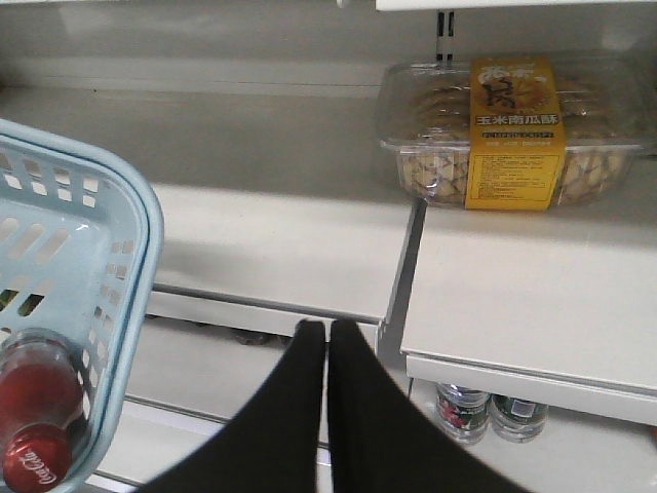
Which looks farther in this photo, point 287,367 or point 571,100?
point 571,100

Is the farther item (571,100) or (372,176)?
(372,176)

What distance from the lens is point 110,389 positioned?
0.287 metres

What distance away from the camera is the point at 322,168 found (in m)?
0.584

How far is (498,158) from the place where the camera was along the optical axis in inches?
16.83

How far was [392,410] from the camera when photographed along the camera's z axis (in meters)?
0.079

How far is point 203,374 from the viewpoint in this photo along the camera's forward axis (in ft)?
2.529

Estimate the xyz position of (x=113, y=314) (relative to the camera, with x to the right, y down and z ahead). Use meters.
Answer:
(-0.134, 0.052, 0.312)

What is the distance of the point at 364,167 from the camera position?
1.889 feet

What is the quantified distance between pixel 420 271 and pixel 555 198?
0.458ft

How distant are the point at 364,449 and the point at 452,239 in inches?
16.56

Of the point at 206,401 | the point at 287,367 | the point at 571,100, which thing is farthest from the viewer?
the point at 206,401

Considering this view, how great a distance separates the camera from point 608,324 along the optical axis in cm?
38.8

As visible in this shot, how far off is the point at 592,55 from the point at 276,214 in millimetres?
366

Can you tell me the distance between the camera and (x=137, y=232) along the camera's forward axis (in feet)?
0.979

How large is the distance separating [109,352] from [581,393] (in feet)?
1.030

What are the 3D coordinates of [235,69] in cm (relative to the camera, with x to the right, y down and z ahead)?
(-13.4, -22.6, 70.9)

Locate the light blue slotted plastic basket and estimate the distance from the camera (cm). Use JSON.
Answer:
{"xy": [138, 221], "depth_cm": 29.8}
